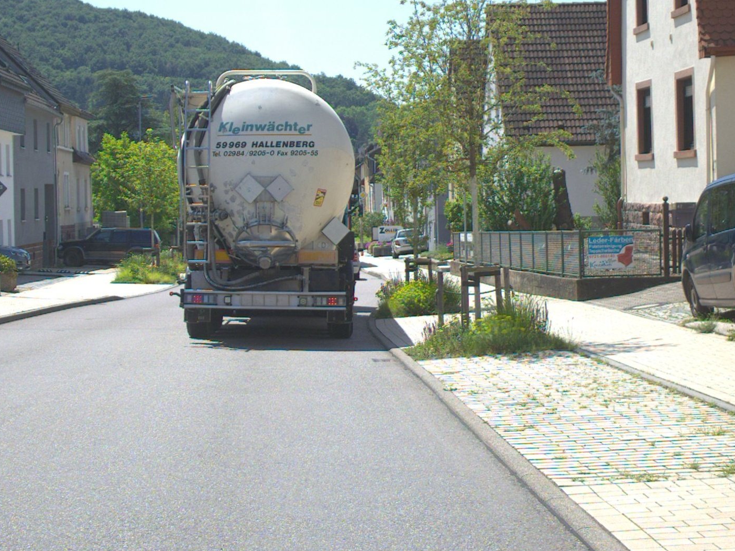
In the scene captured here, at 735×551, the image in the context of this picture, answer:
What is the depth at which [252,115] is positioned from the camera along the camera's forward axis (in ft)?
80.6

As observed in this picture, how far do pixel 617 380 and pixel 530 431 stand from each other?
409 cm

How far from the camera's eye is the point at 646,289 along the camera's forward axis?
3321 centimetres

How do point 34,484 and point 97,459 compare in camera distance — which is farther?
point 97,459

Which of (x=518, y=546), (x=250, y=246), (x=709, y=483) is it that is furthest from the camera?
(x=250, y=246)

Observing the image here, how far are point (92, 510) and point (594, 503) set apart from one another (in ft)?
9.04

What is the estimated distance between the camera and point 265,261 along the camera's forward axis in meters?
25.0

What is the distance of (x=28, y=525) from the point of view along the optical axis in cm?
919

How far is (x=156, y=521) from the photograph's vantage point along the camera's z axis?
936cm

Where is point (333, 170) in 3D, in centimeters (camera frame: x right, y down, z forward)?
(-47, -143, 2462)

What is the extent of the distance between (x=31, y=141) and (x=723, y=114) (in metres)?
39.5

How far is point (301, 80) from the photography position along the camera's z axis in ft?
81.5

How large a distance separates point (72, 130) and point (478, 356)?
6040 cm

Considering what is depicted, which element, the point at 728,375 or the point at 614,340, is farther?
the point at 614,340

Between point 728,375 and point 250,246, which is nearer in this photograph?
point 728,375

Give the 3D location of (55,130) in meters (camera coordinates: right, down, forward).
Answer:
(-13.01, -6.00, 74.50)

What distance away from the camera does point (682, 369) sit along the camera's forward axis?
58.6 feet

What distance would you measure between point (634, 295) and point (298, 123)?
33.3 feet

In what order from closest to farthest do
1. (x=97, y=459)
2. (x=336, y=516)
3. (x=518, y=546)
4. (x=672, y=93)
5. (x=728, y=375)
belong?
(x=518, y=546) < (x=336, y=516) < (x=97, y=459) < (x=728, y=375) < (x=672, y=93)

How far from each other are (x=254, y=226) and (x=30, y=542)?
16029mm

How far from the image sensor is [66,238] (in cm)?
7973

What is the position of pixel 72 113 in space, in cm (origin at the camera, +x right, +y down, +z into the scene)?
(-1276, -698, 7740)

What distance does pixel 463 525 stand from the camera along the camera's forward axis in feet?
30.7
